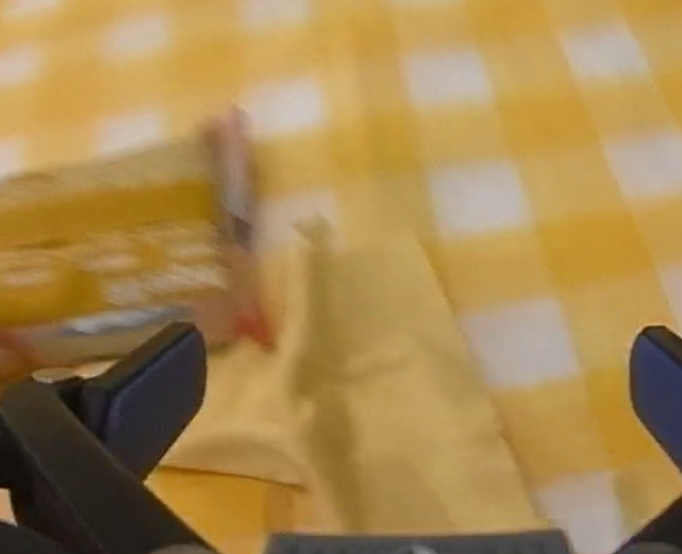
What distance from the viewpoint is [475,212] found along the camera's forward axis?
23.5 centimetres

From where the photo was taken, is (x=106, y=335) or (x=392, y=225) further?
(x=392, y=225)

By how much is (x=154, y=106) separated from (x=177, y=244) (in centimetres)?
8.7

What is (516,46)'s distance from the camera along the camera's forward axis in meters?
0.267

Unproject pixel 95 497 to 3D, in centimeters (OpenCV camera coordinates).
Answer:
(-2.2, 2.1, 6.9)

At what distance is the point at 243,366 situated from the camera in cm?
21.4

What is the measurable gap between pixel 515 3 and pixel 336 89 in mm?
77

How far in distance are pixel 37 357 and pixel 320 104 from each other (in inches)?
4.97

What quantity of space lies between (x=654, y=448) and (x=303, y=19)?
19.9 centimetres

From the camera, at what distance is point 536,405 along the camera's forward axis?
20.0 centimetres

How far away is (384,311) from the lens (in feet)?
0.715

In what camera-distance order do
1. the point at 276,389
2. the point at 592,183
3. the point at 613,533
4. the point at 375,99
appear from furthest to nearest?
the point at 375,99 > the point at 592,183 > the point at 276,389 > the point at 613,533

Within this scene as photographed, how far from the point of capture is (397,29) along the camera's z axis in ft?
0.920

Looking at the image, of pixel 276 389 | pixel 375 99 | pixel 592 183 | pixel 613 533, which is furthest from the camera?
pixel 375 99

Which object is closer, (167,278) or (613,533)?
(613,533)

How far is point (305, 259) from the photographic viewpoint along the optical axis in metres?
0.225

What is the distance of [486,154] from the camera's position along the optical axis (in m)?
0.245

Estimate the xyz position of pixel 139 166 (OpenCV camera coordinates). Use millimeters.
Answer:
(-60, -31, 230)

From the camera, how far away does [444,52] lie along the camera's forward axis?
271 millimetres

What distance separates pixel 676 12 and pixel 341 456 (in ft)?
0.661

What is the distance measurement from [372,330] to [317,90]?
9.8cm

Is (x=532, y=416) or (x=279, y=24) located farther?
(x=279, y=24)

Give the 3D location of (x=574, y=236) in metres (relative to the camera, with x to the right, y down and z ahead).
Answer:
(0.067, -0.011, 0.224)
